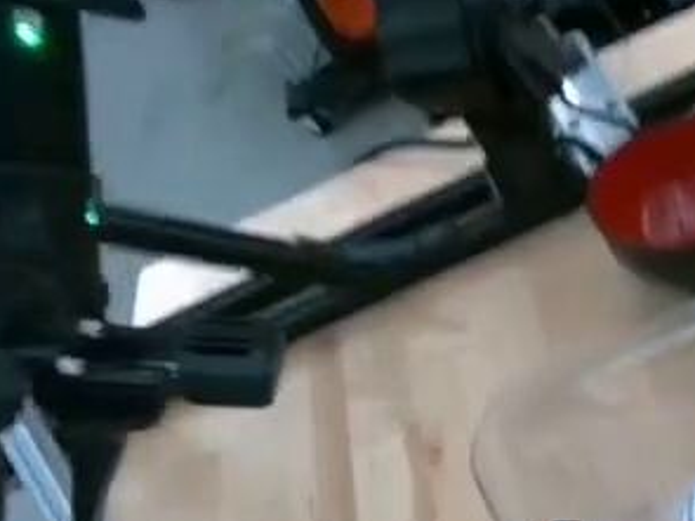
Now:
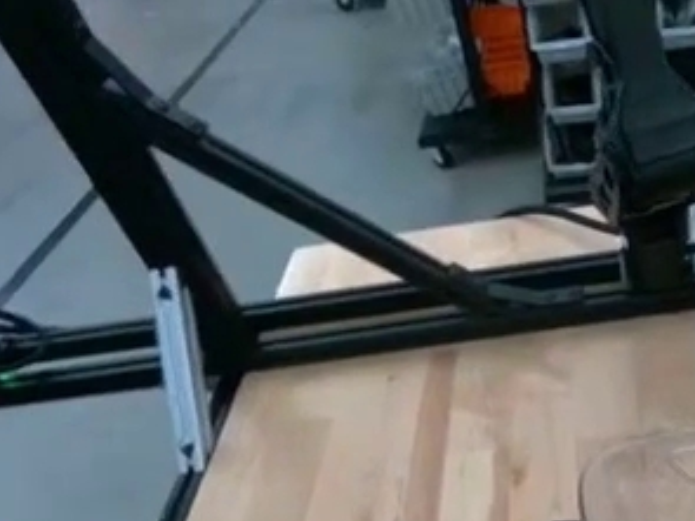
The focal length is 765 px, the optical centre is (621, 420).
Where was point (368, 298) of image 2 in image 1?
[227, 303]
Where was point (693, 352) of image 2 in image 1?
[593, 256]
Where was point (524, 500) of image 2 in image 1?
[446, 482]
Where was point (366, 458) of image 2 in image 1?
[266, 485]
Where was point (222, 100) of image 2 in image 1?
hidden
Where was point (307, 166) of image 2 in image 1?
[183, 175]
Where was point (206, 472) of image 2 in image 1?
out of view
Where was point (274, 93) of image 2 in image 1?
[125, 108]
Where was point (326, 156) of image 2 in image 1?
[199, 159]
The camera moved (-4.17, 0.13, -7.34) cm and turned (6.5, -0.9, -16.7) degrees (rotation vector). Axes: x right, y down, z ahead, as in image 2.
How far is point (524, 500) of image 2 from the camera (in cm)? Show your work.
In image 1: (446, 482)
Lens distortion: small
Corrected for the turn = (446, 482) rotated by (-6.5, 0.9, 16.7) degrees = (433, 517)
Shift in x = 433 - 524 = -91 px
Pixels from centre = 433 - 621 = -188 px
Depth = (focal length × move right - pixels from centre × move ahead) / shift = (765 × (-4.17) - (-188) × (-7.34)) / (-91) = (-3190.05 - 1379.92) / (-91) = -4569.97 / (-91) = 50.2 cm
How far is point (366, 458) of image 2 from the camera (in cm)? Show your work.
In image 1: (266, 485)
Lens distortion: small
Corrected for the turn = (266, 485) rotated by (-6.5, 0.9, 16.7) degrees = (261, 468)
Shift in x = 261 - 366 = -105 px
Pixels from centre = 261 - 621 = -360 px
Depth = (focal length × move right - pixels from centre × move ahead) / shift = (765 × (-4.17) - (-360) × (-7.34)) / (-105) = (-3190.05 - 2642.4) / (-105) = -5832.45 / (-105) = 55.5 cm
